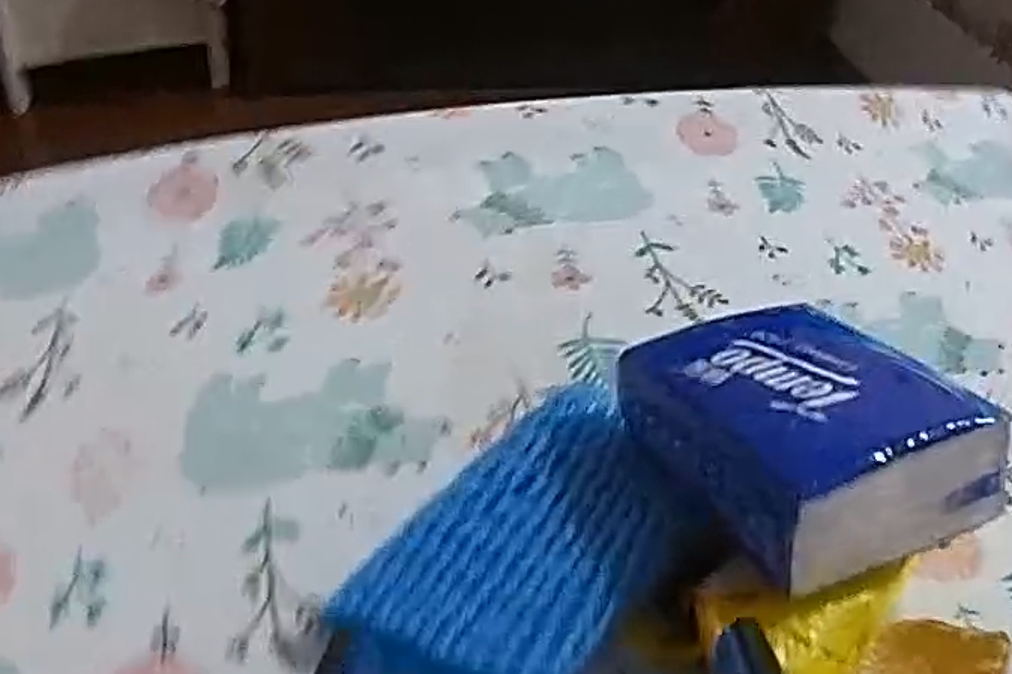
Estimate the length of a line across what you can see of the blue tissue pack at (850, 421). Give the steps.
Real size ≈ 5.9 cm
Edge pixels: (676, 487), (954, 382)
Size in pixels = √((954 - 676)² + (487 - 382)²) = 297 px
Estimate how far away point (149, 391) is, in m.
0.226
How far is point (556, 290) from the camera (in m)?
0.265
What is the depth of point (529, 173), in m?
0.302
